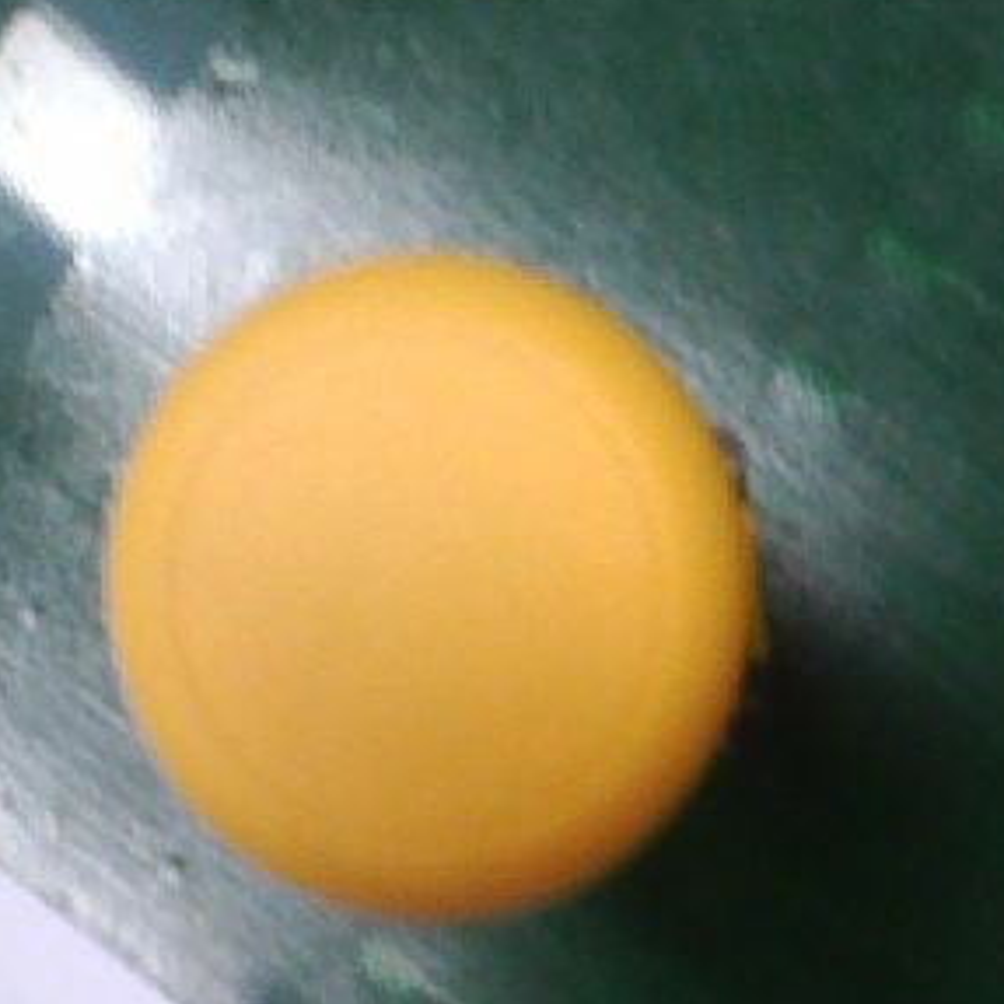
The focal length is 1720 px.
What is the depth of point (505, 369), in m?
0.087
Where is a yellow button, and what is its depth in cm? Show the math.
Pixel: (439, 575)
Endpoints: (202, 357), (664, 820)
Span in pixels = √((664 - 202)² + (820 - 357)²) = 654 px
Actual span ≈ 3.5 cm
Depth = focal length × actual span / span in pixels = 1720 × 3.5 / 654 = 9.2 cm
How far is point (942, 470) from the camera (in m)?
0.172
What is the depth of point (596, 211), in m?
0.174
